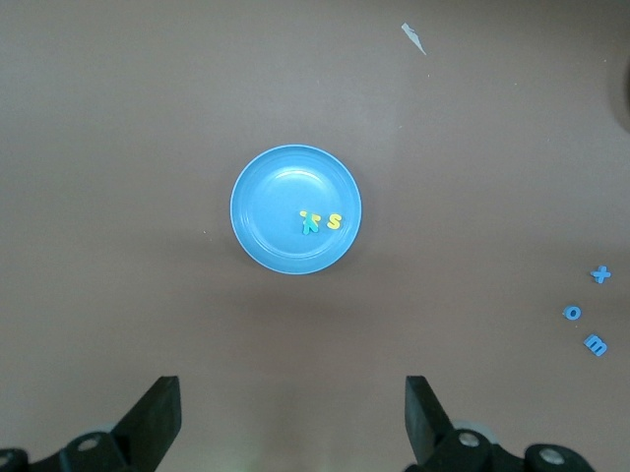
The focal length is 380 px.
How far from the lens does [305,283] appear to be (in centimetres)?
62.3

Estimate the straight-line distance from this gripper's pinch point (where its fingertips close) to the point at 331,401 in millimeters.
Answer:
547

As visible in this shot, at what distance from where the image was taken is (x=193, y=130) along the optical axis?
574mm

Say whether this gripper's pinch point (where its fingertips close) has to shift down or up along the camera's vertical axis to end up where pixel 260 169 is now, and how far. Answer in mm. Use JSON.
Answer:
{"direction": "up", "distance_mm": 169}

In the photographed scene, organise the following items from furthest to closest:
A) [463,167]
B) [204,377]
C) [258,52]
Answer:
[204,377] > [463,167] > [258,52]

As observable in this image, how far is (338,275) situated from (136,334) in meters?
0.35

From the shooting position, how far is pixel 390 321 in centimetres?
63.9

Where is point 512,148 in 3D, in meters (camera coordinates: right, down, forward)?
(0.303, -0.143, 0.591)

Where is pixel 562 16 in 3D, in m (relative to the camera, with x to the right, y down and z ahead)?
(0.360, -0.331, 0.558)

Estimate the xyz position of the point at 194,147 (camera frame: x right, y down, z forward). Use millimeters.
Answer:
(-188, -141, 579)

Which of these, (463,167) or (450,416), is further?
(450,416)

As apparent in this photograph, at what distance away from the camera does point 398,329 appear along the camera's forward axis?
642mm

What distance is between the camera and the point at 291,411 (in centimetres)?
66.6

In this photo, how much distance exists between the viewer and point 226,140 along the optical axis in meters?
0.58

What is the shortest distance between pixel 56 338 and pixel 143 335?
0.14 meters

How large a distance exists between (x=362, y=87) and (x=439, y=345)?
0.44 metres

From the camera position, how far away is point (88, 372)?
64.2 centimetres

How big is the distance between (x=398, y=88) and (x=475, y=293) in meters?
0.35

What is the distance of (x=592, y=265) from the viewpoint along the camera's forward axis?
0.63 m

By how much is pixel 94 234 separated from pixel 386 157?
0.47 m

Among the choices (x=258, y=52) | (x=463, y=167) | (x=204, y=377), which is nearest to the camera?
(x=258, y=52)

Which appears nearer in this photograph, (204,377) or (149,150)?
(149,150)

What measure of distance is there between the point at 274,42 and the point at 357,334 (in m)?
0.47

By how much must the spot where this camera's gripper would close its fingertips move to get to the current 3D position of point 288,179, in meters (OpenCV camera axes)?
(-0.034, -0.156, 0.422)

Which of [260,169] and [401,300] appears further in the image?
[401,300]

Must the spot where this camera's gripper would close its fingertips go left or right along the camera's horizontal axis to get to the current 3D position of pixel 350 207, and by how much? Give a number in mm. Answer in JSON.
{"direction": "right", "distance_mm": 61}

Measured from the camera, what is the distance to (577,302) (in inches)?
25.29
